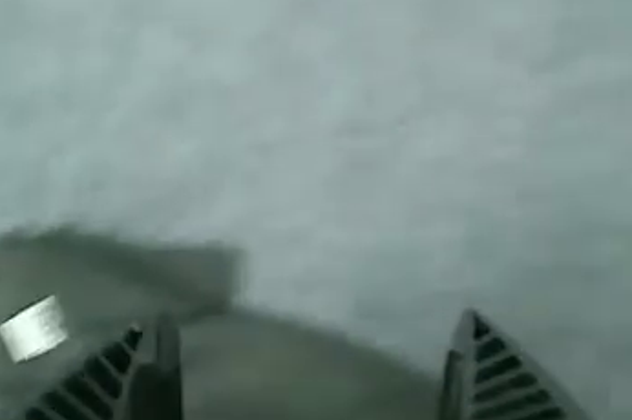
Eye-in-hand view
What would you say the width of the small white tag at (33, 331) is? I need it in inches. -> Approximately 0.9 inches.
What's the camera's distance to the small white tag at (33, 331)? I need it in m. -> Approximately 0.302 meters.
